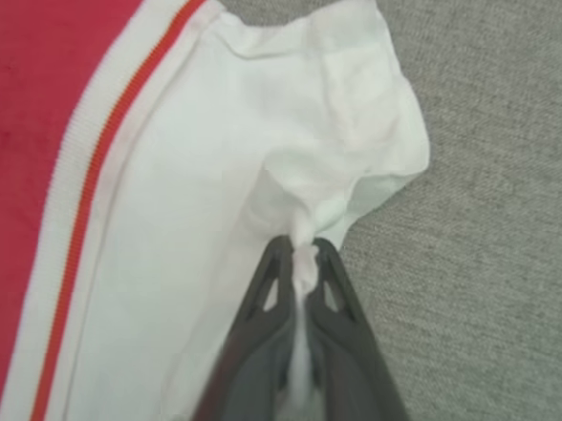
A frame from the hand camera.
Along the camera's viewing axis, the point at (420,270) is 12.2 cm out.
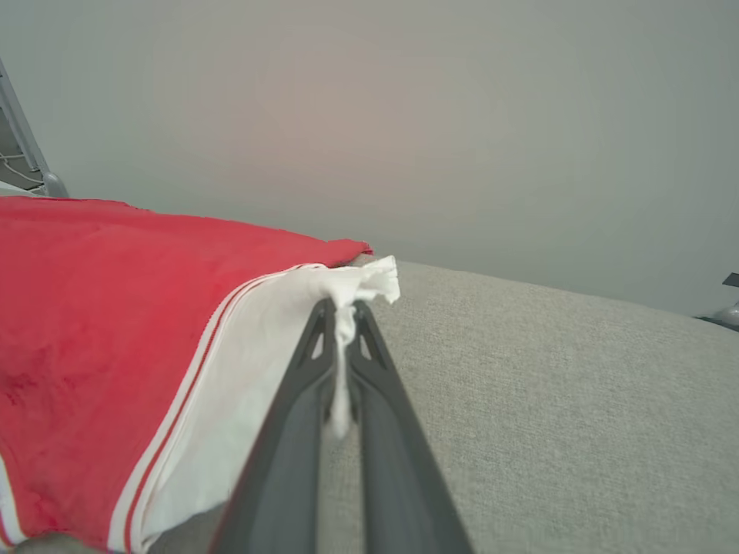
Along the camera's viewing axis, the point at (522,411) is 24.1 cm out.
